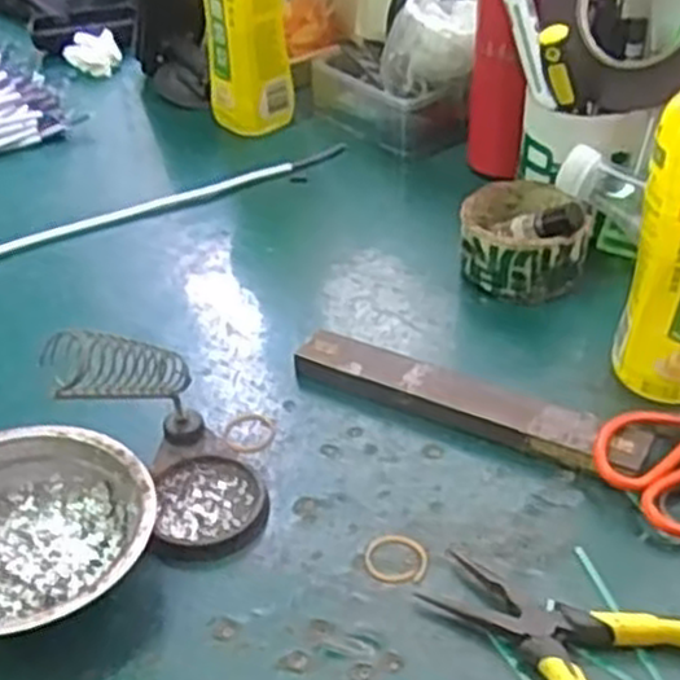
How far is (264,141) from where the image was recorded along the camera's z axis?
31.47 inches

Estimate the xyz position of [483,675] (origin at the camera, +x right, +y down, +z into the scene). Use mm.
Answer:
(63, 146, 410)

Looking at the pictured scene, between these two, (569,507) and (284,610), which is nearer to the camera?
(284,610)

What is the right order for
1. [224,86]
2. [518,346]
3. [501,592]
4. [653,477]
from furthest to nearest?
1. [224,86]
2. [518,346]
3. [653,477]
4. [501,592]

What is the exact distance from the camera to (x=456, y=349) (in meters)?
0.588

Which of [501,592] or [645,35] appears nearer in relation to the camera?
[501,592]

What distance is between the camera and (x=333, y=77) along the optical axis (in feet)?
2.662

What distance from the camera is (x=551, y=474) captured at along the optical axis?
503 millimetres

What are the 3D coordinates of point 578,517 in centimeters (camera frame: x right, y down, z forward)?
(12.0, 9.0, 48.0)

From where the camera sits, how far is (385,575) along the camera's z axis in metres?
0.454

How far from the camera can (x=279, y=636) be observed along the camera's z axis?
42.9 cm

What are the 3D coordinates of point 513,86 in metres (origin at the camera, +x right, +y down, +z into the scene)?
(0.119, -0.173, 0.674)

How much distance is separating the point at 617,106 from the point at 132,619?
1.417 feet

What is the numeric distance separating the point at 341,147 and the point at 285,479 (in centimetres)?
36.3

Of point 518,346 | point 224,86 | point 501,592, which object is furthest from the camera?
point 224,86

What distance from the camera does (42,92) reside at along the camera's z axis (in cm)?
82.4

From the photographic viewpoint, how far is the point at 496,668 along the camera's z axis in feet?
1.354

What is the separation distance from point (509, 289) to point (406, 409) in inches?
4.75

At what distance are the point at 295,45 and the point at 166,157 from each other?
0.553 feet

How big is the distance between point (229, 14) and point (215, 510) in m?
0.421

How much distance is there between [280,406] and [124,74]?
480 millimetres

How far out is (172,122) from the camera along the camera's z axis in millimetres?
838
